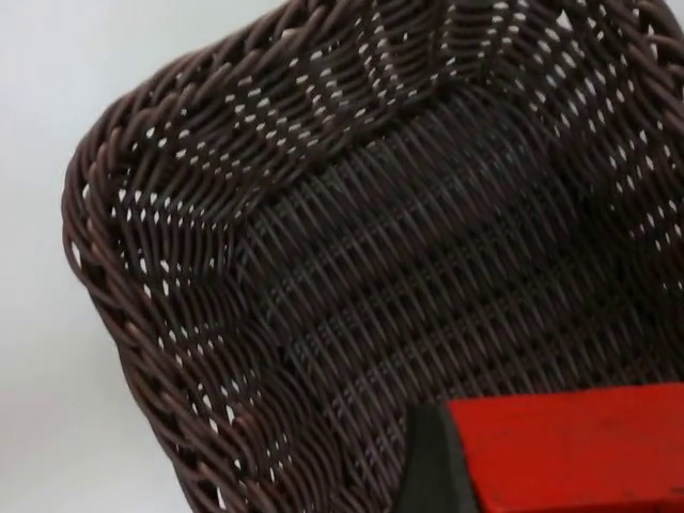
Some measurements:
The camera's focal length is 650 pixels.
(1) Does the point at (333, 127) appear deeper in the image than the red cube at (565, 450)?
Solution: yes
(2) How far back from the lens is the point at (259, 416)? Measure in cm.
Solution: about 22.5 centimetres
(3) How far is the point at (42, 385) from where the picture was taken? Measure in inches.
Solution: about 10.3 inches
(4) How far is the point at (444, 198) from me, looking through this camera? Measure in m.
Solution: about 0.244 metres
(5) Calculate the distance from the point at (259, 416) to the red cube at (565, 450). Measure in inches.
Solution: about 5.6 inches
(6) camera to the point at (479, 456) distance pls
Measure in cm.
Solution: about 9.8 centimetres
